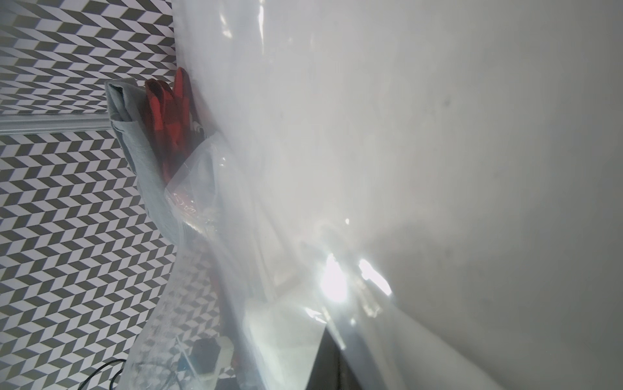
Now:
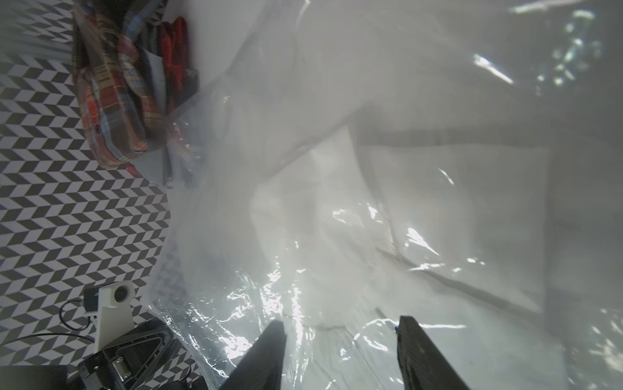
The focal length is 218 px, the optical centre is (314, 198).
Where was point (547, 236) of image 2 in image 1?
out of view
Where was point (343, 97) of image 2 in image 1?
[352, 207]
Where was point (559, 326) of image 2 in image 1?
out of view
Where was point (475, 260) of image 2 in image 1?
out of view
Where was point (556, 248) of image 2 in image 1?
out of view
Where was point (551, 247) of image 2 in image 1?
out of view
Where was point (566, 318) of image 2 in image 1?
out of view
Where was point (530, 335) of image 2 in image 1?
out of view
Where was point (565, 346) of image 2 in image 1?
out of view
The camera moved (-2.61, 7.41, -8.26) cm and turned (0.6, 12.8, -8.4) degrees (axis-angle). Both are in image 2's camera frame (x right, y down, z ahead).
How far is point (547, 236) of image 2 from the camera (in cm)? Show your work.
Same point in image 1: out of view, so can't triangulate
Estimated depth ≈ 10.7 cm
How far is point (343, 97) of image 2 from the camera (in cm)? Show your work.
Same point in image 1: (352, 207)
Lens distortion: small, but non-square pixels can throw off triangulation
Estimated depth ≈ 16.1 cm
